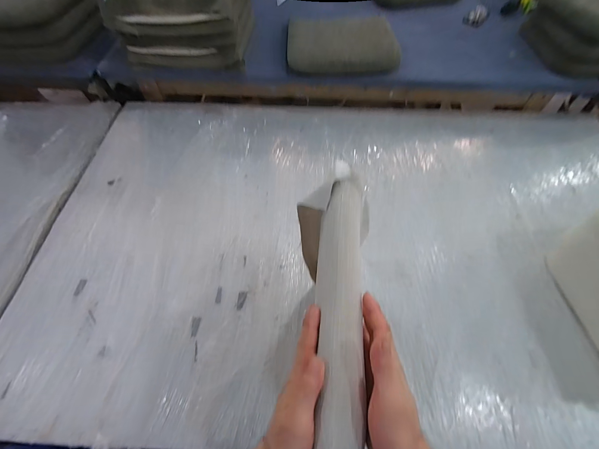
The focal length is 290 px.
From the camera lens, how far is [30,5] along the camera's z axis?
1046 millimetres

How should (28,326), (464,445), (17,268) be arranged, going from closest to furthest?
1. (464,445)
2. (28,326)
3. (17,268)

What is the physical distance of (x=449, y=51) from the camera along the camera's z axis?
1.283m

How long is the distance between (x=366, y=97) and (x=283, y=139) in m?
0.410

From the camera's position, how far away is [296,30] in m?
1.150

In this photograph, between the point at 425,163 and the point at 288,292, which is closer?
the point at 288,292

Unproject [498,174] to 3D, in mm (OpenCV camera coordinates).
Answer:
(714, -178, 1033)

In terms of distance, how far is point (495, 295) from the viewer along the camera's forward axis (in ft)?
2.640

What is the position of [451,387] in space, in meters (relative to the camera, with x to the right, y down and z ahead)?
(0.367, 0.392, 0.688)

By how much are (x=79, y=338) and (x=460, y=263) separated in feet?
3.515

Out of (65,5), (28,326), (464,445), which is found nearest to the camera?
(464,445)

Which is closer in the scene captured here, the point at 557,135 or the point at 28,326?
the point at 28,326

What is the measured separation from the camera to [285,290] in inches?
32.38

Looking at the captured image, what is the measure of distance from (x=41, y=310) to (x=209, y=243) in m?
0.481

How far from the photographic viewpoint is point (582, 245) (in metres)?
0.713

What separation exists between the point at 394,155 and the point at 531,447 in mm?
895

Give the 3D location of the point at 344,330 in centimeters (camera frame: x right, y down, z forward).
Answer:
(5.4, 12.6, 34.1)

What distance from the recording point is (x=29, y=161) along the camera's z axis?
109.8 cm

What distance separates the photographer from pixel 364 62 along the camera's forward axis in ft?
3.660

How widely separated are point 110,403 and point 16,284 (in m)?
0.480

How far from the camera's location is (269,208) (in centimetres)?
98.4

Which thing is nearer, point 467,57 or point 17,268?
point 17,268

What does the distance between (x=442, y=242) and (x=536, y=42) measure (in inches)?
38.49
